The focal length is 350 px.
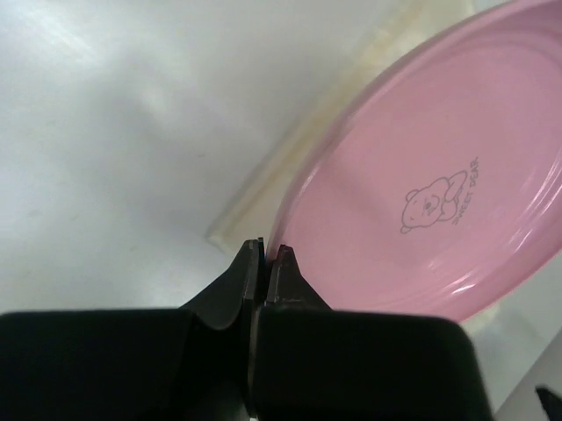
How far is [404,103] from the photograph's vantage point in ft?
0.44

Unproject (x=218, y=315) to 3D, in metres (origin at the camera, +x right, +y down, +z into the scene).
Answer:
(-0.014, 0.022, 0.074)

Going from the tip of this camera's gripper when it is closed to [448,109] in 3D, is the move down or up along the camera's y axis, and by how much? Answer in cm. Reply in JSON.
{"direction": "up", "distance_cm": 6.1}

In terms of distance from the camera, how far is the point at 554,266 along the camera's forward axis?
603 mm

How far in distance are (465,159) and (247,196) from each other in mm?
192

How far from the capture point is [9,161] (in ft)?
0.78

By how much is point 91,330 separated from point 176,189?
26.8 centimetres

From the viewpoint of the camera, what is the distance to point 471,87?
0.14 meters

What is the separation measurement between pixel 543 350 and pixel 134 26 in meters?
0.89

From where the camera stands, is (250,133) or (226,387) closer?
(226,387)

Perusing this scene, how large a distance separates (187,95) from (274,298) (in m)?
0.23

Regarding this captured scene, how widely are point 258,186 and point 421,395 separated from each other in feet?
0.96

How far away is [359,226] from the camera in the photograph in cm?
16.6

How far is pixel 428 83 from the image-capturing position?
0.13 meters

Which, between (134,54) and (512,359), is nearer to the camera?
(134,54)

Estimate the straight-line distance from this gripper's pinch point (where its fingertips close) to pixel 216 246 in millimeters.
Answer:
179

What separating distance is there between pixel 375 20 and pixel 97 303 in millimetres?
354

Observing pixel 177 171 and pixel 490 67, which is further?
pixel 177 171

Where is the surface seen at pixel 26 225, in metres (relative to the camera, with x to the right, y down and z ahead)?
(-0.189, 0.009, 0.253)

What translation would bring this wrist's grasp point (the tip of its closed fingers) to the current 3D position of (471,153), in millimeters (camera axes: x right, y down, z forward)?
(99, -46, 17)

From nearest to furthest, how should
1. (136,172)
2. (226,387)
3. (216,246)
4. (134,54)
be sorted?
1. (226,387)
2. (134,54)
3. (136,172)
4. (216,246)

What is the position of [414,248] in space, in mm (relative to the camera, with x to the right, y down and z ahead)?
(75, 20, 193)

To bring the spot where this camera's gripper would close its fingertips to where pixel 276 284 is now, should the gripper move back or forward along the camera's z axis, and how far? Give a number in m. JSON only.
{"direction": "back", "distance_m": 0.051}

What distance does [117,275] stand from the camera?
0.29 m

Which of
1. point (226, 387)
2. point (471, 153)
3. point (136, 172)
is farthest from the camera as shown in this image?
point (136, 172)

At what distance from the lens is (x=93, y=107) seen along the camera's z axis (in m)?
0.25

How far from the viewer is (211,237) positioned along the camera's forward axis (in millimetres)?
315
